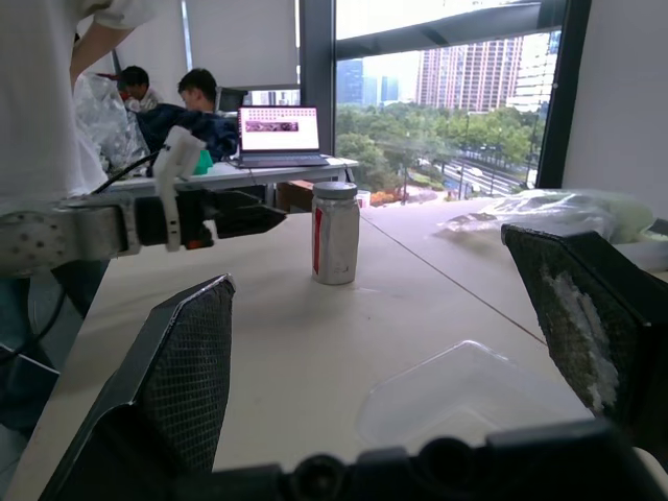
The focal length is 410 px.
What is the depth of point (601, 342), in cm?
6.7
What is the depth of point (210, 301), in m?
0.09
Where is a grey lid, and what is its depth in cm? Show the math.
Position in the image: (335, 190)
Opposite edges: (313, 190), (357, 190)
Span in the image = 357 − 313 = 44 px
True span ≈ 4.7 cm
Depth = focal length × true span ÷ span in the image = 410 × 4.7 ÷ 44 = 43.8 cm
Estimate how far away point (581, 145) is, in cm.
75.6
